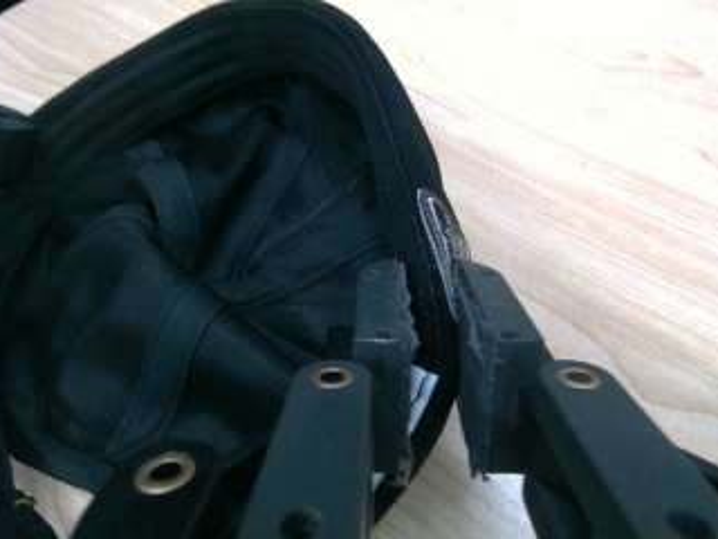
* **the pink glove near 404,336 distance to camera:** Not visible.
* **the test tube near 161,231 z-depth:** Can't see any test tube.
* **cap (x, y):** 187,225
